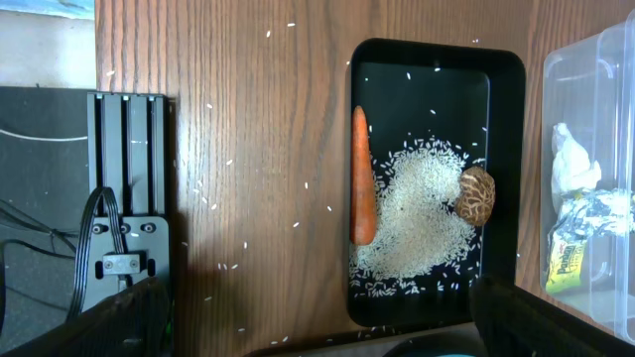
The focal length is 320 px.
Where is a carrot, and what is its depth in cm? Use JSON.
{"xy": [362, 184], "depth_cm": 31.1}
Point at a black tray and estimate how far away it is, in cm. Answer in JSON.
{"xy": [472, 90], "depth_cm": 35.4}
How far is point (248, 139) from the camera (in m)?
0.309
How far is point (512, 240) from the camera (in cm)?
34.5
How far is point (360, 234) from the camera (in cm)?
31.2
